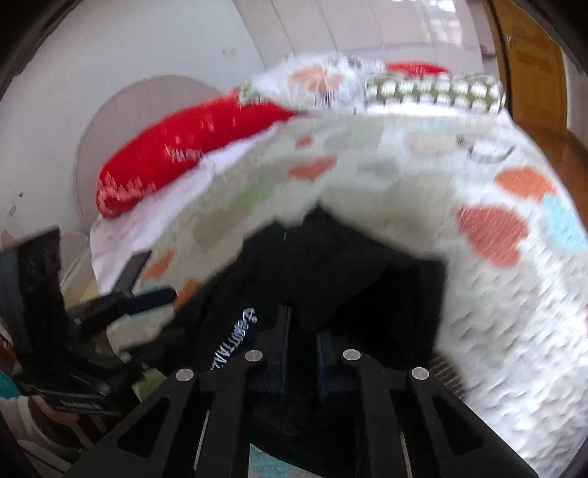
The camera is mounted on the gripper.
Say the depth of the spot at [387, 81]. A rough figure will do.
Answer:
~46 cm
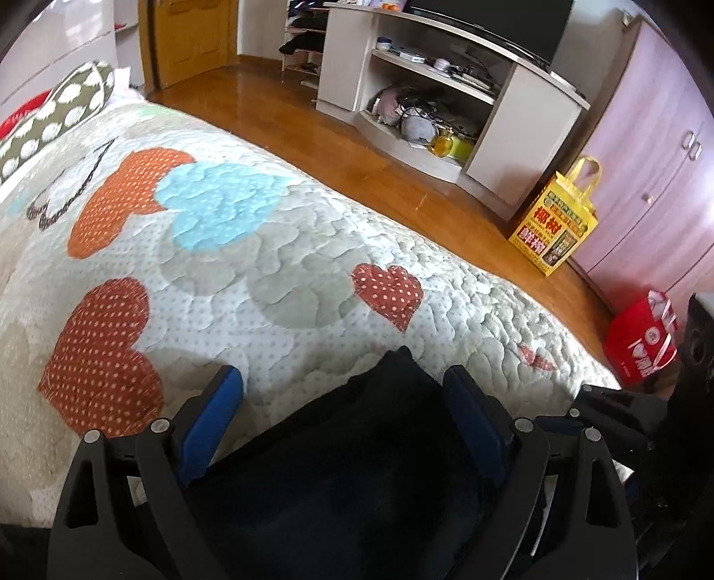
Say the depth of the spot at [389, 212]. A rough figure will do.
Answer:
~98 cm
